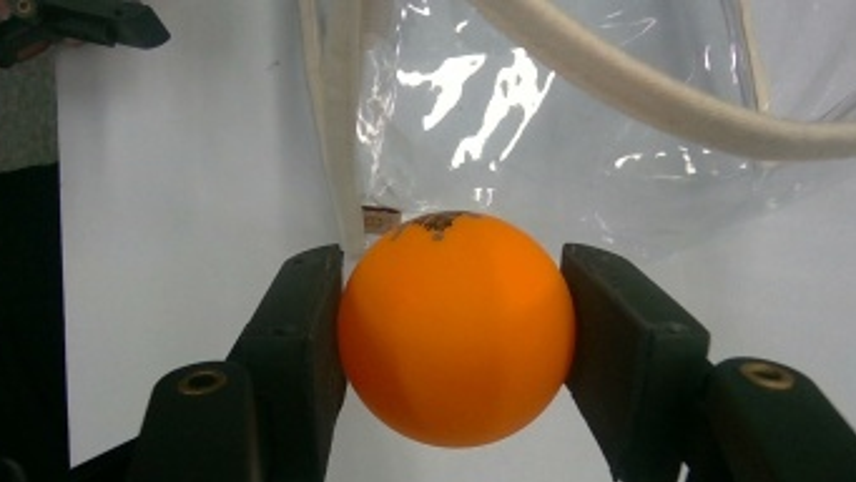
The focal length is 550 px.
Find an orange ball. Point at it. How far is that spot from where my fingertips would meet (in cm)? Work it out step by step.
Where the fingertips would meet: pixel (456, 332), depth ≈ 11.2 cm
Orange ball: pixel (455, 322), depth ≈ 8.7 cm
Forward = object depth - fingertip depth = 8.7 - 11.2 = -2.5 cm
Right of the fingertips ≈ -0.2 cm
Down from the fingertips ≈ -0.3 cm
Distance = √(forward² + right² + down²) = √((-2.5)² + (-0.2)² + (-0.3)²) = 2.5 cm
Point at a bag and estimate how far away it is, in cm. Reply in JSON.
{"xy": [533, 96], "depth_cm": 30.6}
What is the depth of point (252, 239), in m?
0.303
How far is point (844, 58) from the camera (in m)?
0.297
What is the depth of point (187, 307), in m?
0.300
